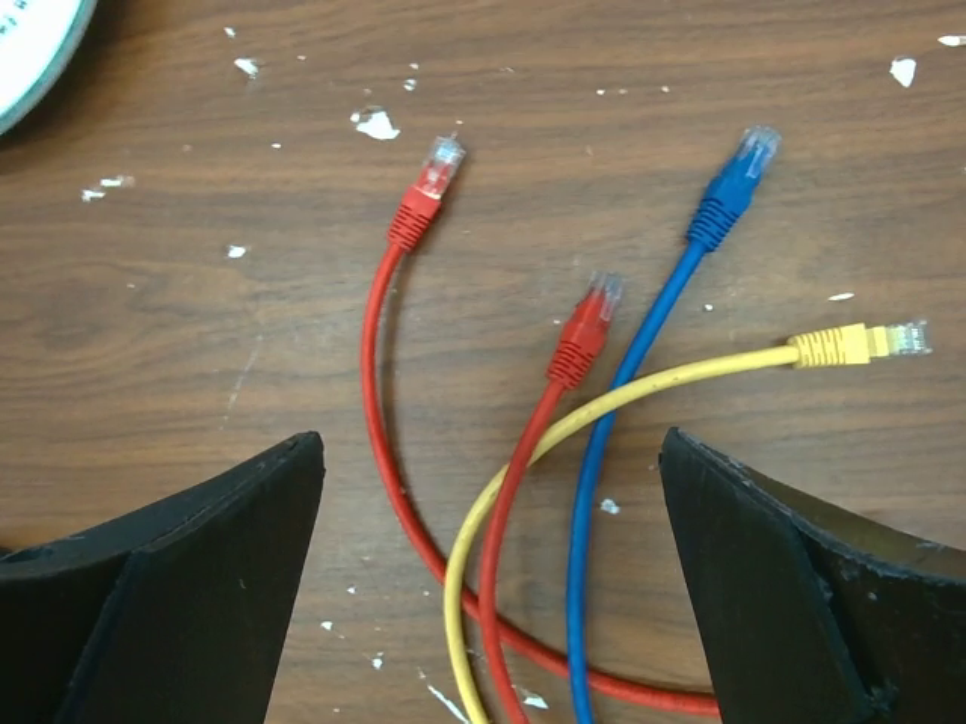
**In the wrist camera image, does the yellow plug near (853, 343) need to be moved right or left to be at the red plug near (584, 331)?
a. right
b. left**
b

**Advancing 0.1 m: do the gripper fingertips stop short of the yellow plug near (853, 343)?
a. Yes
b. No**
b

